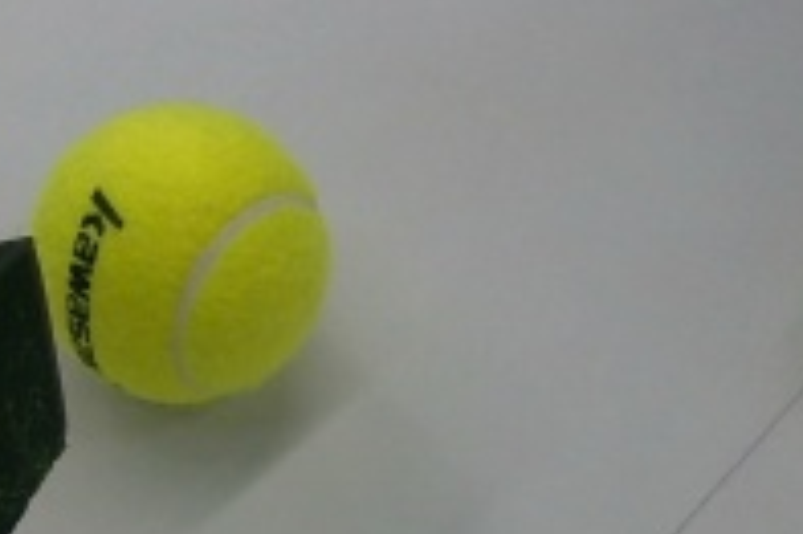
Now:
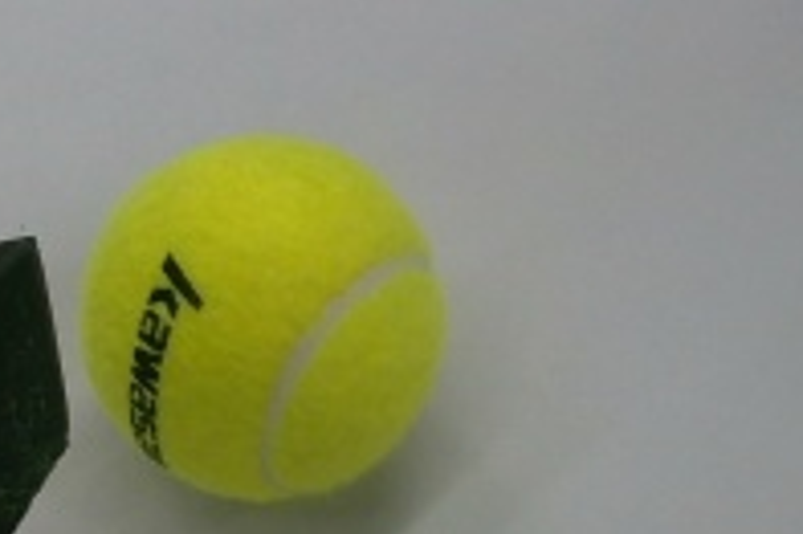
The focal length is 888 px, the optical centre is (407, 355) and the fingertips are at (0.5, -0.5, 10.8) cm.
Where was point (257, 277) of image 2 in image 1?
[167, 203]
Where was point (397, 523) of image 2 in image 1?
[299, 431]
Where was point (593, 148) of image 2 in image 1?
[480, 132]
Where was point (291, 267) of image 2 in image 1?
[195, 195]
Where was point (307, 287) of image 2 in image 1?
[207, 211]
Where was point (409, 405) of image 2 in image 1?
[297, 315]
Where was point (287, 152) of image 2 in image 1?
[194, 112]
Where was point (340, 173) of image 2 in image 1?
[237, 129]
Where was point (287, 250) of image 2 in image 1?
[191, 183]
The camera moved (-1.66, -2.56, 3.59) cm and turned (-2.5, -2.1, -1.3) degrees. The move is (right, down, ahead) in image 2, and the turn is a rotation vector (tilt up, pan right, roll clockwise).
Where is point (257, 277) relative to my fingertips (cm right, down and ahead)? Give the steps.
In image 1: (167, 203)
Lens distortion: small
Corrected for the turn = (167, 203) rotated by (2.5, 2.1, 1.3) degrees = (204, 159)
Disparity in y = 159 - 277 = -118 px
Pixels from centre = 159 - 355 = -196 px
Depth = (focal length × move down - pixels from centre × move ahead) / disparity = (888 × (-2.56) - (-196) × 3.59) / (-118) = (-2273.28 - (-703.64)) / (-118) = -1569.64 / (-118) = 13.3 cm
Right of the camera = (x - centre x) × depth / focal length = (257 - 407) × 13.3 / 888 = -2.2 cm
Down from the camera = (y - centre y) × depth / focal length = (277 - 355) × 13.3 / 888 = -1.2 cm
From the fingertips = (right, down, depth) - fingertips = (-2.2, -1.2, 13.3) - (0.5, -0.5, 10.8) = (-2.7, -0.7, 2.5) cm
Between the fingers? no
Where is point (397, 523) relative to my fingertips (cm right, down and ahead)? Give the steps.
In image 1: (299, 431)
Lens distortion: small
Corrected for the turn = (299, 431) rotated by (2.5, 2.1, 1.3) degrees = (331, 390)
Disparity in y = 390 - 523 = -133 px
Pixels from centre = 390 - 355 = 35 px
Depth = (focal length × move down - pixels from centre × move ahead) / disparity = (888 × (-2.56) - 35 × 3.59) / (-133) = (-2273.28 - 125.65) / (-133) = -2398.93 / (-133) = 18.0 cm
Right of the camera = (x - centre x) × depth / focal length = (397 - 407) × 18.0 / 888 = -0.2 cm
Down from the camera = (y - centre y) × depth / focal length = (523 - 355) × 18.0 / 888 = 3.4 cm
From the fingertips = (right, down, depth) - fingertips = (-0.2, 3.4, 18.0) - (0.5, -0.5, 10.8) = (-0.7, 3.9, 7.2) cm
Between the fingers? no
